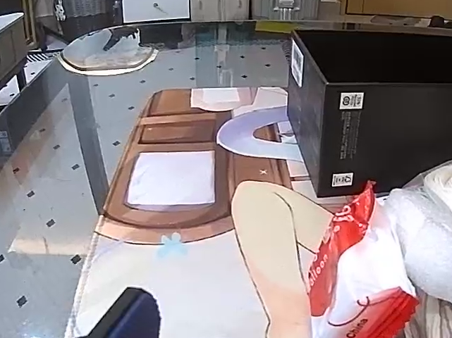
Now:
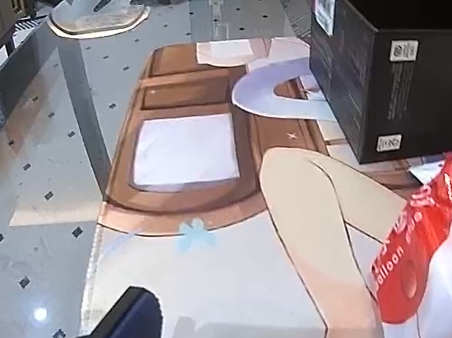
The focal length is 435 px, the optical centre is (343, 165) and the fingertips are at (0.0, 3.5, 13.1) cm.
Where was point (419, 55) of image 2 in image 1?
[365, 105]
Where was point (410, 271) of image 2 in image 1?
[330, 273]
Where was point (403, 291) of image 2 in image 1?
[325, 289]
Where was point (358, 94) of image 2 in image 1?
[316, 137]
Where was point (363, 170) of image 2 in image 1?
[319, 202]
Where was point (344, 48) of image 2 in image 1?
[308, 98]
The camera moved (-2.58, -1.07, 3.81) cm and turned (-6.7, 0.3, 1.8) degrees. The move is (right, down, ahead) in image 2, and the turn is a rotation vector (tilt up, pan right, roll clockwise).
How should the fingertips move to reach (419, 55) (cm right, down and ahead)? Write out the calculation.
Match in image 1: (365, 105)
Lens distortion: small
Corrected for the turn = (365, 105) rotated by (6.7, -0.3, -1.8) degrees = (360, 51)
Parallax in x = 360 - 419 = -59 px
Pixels from centre = 360 - 343 = 17 px
Depth = (focal length * move right - pixels from centre * move ahead) / parallax = (435 * (-2.58) - 17 * 3.81) / (-59) = (-1122.3 - 64.77) / (-59) = -1187.07 / (-59) = 20.1 cm
Right of the camera ~ 3.7 cm
Down from the camera ~ -5.2 cm
Offset = (right, down, depth) - fingertips = (3.7, -5.2, 20.1) - (0.0, 3.5, 13.1) = (3.7, -8.7, 7.0) cm
Between the fingers? no
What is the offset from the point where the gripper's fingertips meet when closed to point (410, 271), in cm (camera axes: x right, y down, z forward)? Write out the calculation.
Match in image 1: (330, 273)
Lens distortion: small
Corrected for the turn = (330, 273) rotated by (6.7, -0.3, -1.8) degrees = (331, 221)
Parallax in x = 331 - 410 = -79 px
Pixels from centre = 331 - 343 = -12 px
Depth = (focal length * move right - pixels from centre * move ahead) / parallax = (435 * (-2.58) - (-12) * 3.81) / (-79) = (-1122.3 - (-45.72)) / (-79) = -1076.58 / (-79) = 13.6 cm
Right of the camera ~ 2.2 cm
Down from the camera ~ 3.4 cm
Offset = (right, down, depth) - fingertips = (2.2, 3.4, 13.6) - (0.0, 3.5, 13.1) = (2.2, -0.1, 0.5) cm
Between the fingers? maybe
